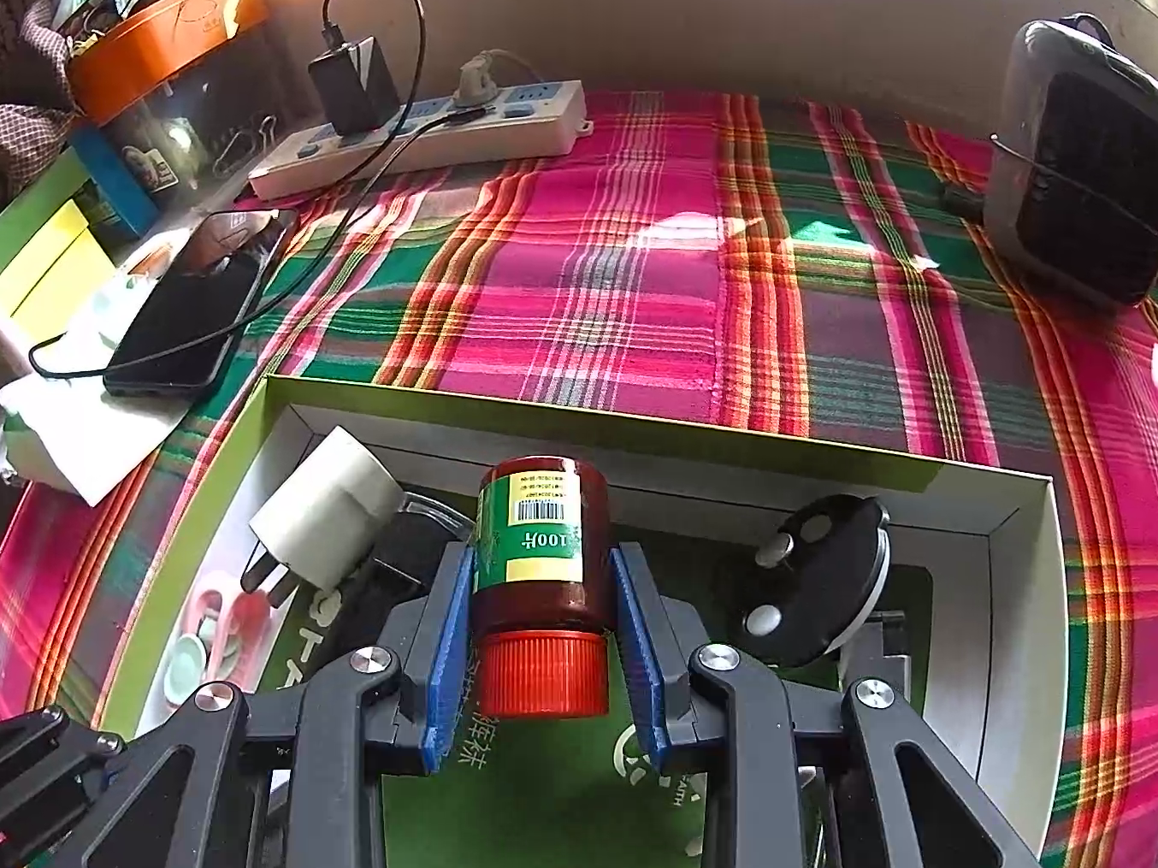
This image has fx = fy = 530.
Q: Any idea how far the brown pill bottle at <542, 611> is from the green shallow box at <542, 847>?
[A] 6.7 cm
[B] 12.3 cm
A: A
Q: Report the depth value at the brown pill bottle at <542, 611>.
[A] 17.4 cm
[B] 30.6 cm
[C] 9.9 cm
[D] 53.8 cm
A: C
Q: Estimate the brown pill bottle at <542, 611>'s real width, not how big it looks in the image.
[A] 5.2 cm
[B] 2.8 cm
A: B
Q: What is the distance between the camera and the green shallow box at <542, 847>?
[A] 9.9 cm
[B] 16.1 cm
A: A
